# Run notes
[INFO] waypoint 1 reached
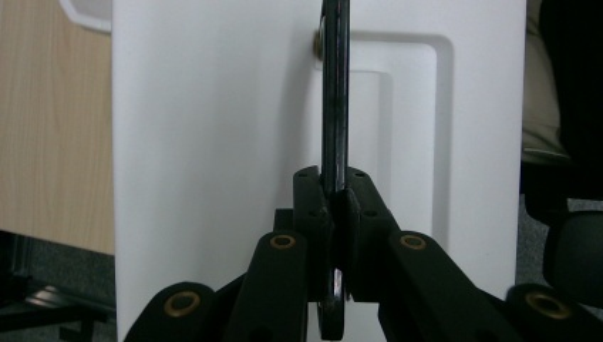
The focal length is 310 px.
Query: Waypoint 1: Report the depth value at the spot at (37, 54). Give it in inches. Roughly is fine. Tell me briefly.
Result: Depth: 15 in.
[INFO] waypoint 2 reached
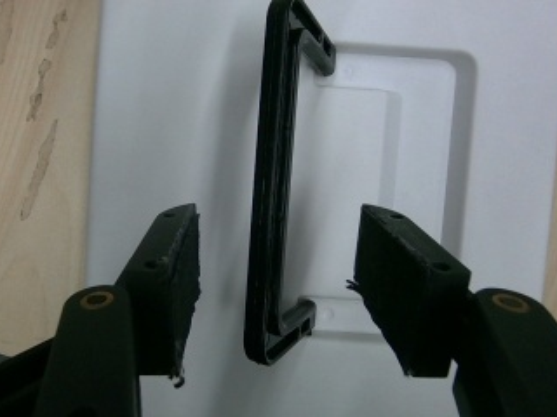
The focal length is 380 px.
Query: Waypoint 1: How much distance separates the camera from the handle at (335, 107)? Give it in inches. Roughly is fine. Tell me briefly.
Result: 3 in or so.
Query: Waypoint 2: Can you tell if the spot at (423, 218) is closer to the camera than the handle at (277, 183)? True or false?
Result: false
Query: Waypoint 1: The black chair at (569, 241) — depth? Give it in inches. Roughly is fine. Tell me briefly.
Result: Estimated at 11 in.
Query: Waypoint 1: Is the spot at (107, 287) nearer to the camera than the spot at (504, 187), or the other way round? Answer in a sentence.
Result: The spot at (504, 187) is closest.
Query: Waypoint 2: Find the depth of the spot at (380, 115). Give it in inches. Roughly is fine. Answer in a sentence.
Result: It's about 6 in away.
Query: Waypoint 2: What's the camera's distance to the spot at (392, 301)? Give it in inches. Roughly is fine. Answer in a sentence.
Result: It's about 3 in away.
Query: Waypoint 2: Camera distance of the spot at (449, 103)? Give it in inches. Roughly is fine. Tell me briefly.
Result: Roughly 6 in from the viewpoint.
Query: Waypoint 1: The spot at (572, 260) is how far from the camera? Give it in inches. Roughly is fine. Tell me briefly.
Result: Maybe 12 in.
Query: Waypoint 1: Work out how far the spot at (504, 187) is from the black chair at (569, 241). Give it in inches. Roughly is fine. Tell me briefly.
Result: 8 in
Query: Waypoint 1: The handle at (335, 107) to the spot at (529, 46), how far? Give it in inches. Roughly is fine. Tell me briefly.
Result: 17 in
